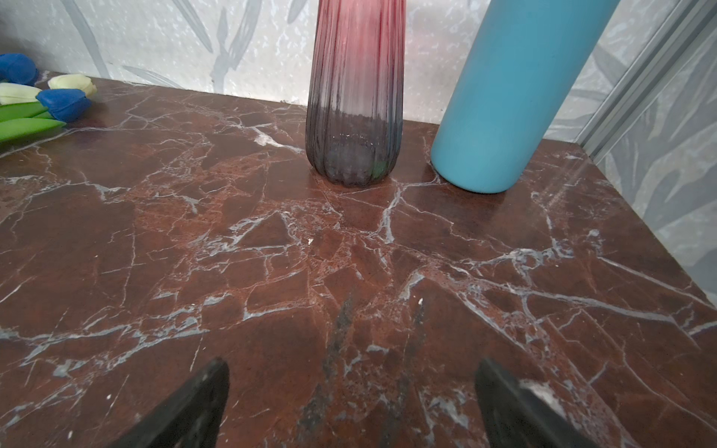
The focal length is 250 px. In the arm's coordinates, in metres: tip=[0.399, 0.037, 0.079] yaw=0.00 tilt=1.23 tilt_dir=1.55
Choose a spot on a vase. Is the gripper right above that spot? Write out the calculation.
Vase: at (349, 64)
Going straight down, the gripper lands at: (339, 410)
Offset right in the image ≈ 0.001 m
Offset up in the image ≈ 0.210 m
Image right, in the arm's axes = (cos(yaw), sin(yaw)) = (cos(0.00), sin(0.00)) = (1.000, 0.000)
Image up, in the arm's axes = (-sin(yaw), cos(yaw)) = (0.000, 1.000)
Move = offset right × image right + offset up × image up = 0.001 × (1.000, 0.000) + 0.210 × (0.000, 1.000) = (0.001, 0.210) m
Target = tip + move = (0.399, 0.037) + (0.001, 0.210) = (0.400, 0.247) m
Distance to move = √(0.001² + 0.210²) = 0.210 m
Lined up (within 0.02 m)? 0.210 ≥ 0.02, so no
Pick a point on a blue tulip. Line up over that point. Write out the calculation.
Blue tulip: at (65, 103)
Going straight down, the gripper lands at: (339, 410)
Offset right in the image ≈ -0.335 m
Offset up in the image ≈ 0.282 m
Image right, in the arm's axes = (cos(yaw), sin(yaw)) = (cos(0.00), sin(0.00)) = (1.000, 0.000)
Image up, in the arm's axes = (-sin(yaw), cos(yaw)) = (0.000, 1.000)
Move = offset right × image right + offset up × image up = -0.335 × (1.000, 0.000) + 0.282 × (0.000, 1.000) = (-0.335, 0.282) m
Target = tip + move = (0.399, 0.037) + (-0.335, 0.282) = (0.064, 0.319) m
Distance to move = √((-0.335)² + 0.282²) = 0.438 m
Lined up already (within 0.02 m)? 0.438 ≥ 0.02, so no
